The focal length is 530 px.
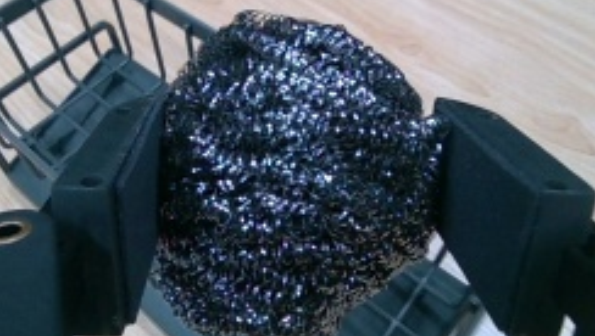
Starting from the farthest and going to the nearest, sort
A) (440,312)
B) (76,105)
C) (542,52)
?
(542,52)
(76,105)
(440,312)

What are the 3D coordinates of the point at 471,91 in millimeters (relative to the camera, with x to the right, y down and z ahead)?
(109, -49, 339)

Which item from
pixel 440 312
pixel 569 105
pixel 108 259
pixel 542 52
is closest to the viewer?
pixel 108 259

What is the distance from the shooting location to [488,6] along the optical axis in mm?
386

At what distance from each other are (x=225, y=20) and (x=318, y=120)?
30.9 centimetres

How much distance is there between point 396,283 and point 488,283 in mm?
149

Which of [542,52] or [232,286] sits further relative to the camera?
[542,52]

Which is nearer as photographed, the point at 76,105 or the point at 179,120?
the point at 179,120

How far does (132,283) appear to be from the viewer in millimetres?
75

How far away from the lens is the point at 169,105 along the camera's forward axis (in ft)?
0.301

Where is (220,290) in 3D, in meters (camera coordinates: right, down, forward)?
(-0.012, 0.019, 0.082)

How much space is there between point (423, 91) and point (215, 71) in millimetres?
268

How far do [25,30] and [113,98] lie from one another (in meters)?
0.142

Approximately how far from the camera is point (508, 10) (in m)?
0.383

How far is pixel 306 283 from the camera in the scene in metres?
0.083

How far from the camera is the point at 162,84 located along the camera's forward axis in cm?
28.2

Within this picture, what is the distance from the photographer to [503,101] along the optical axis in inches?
13.20

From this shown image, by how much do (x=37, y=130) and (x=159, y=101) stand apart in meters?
0.206

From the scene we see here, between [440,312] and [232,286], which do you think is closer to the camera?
[232,286]

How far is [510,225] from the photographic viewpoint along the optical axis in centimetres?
7.7

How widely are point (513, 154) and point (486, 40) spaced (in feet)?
1.025

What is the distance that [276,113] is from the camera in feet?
0.274

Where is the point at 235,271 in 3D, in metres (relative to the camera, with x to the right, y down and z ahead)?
(-0.010, 0.016, 0.081)
